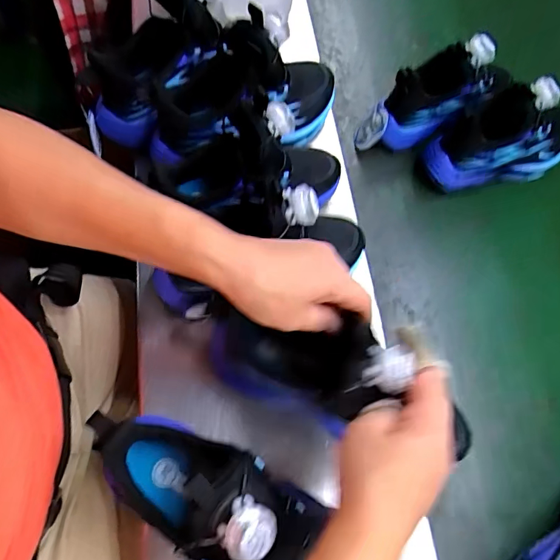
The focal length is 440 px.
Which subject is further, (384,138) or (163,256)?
(384,138)

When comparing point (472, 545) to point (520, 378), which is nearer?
point (472, 545)

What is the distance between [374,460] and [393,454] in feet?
0.038

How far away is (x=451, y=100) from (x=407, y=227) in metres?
0.150

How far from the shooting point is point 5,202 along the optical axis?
10.23 inches

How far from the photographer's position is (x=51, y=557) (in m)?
0.339

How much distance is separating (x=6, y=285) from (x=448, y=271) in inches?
17.98

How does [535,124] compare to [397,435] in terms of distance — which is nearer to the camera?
[397,435]

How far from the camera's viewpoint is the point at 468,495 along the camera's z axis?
1.370 feet

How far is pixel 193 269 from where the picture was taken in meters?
0.280

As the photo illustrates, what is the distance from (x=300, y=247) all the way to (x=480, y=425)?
0.284 m

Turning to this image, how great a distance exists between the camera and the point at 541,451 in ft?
1.451

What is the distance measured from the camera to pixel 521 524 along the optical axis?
0.412 m

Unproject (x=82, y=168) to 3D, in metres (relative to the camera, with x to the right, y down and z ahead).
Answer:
(-0.126, -0.071, 0.272)

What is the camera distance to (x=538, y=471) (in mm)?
433

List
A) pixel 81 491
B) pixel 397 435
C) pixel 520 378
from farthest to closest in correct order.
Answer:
pixel 520 378 > pixel 81 491 > pixel 397 435

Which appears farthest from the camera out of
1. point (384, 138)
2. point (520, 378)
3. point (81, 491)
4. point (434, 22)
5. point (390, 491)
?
point (434, 22)

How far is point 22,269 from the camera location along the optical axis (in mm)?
429

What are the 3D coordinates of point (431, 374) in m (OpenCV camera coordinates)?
(0.098, 0.062, 0.294)

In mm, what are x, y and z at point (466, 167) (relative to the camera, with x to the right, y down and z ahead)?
(211, -127, 526)

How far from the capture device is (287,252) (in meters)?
0.295

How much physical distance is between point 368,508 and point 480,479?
10.01 inches

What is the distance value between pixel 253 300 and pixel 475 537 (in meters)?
0.321
